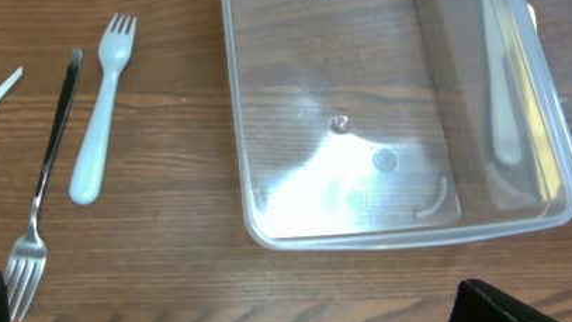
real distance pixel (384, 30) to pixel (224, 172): 184 mm.
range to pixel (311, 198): 345 mm.
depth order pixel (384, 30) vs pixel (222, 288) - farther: Pixel (384, 30).
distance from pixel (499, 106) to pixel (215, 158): 200 mm.
